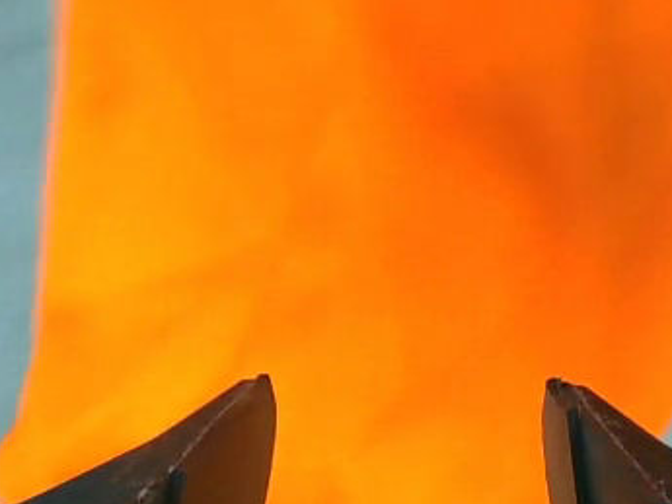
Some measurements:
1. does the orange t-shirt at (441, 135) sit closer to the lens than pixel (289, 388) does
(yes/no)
Yes
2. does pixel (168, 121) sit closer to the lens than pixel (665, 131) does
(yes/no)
No
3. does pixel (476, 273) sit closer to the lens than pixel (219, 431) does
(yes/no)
No
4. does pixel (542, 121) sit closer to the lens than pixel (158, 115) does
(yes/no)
Yes
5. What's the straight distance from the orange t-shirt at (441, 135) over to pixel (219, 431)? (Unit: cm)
About 10.1 cm
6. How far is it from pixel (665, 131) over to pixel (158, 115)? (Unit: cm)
About 13.8 cm
